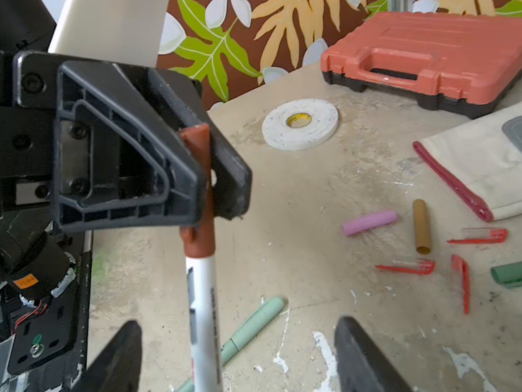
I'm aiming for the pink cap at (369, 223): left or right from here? Right, judging by the image.
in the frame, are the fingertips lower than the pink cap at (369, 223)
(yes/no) Yes.
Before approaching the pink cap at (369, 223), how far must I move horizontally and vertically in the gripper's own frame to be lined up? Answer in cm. Shift 14.2 centimetres to the right and 13.4 centimetres down.
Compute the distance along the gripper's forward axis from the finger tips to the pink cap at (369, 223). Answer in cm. Approximately 22.1 centimetres.
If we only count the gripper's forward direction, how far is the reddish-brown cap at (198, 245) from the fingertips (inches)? 0.7 inches more.
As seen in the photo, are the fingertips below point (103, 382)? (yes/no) No.
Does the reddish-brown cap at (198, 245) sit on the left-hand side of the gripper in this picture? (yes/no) Yes
